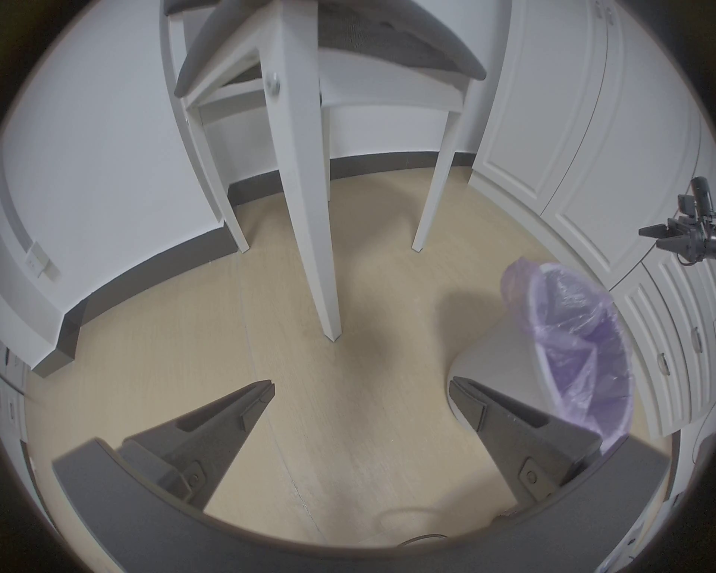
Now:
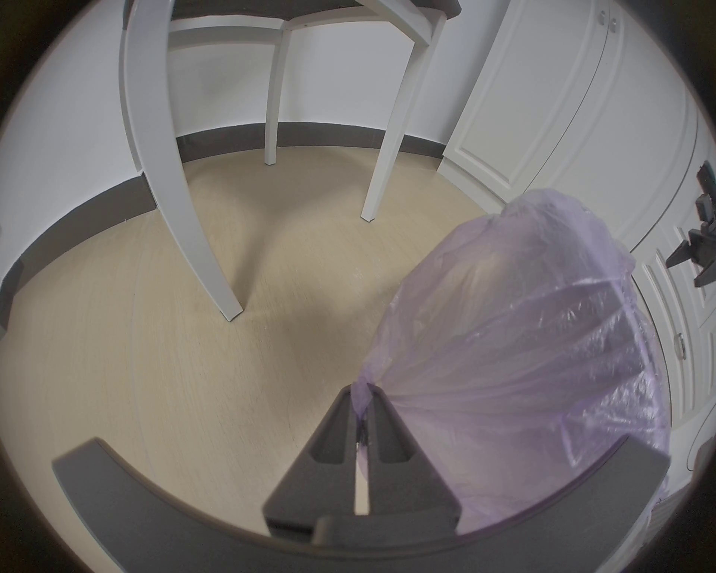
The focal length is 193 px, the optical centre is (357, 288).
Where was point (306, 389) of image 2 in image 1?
[392, 383]
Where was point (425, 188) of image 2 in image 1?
[460, 207]
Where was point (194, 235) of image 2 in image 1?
[333, 299]
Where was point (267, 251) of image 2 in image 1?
[349, 286]
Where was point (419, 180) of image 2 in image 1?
[454, 198]
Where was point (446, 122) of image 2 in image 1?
[471, 133]
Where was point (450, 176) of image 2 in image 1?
[481, 188]
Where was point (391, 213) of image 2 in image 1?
[435, 240]
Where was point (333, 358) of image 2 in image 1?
[408, 362]
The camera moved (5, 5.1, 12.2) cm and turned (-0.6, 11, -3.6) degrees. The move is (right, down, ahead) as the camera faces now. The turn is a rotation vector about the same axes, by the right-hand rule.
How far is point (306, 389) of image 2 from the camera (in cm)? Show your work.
Same point in image 1: (392, 383)
Lens distortion: too large to triangulate
Depth by eye ≈ 20.9 cm
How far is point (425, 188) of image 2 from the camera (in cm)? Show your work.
Same point in image 1: (460, 207)
Lens distortion: too large to triangulate
Depth by eye ≈ 63.3 cm
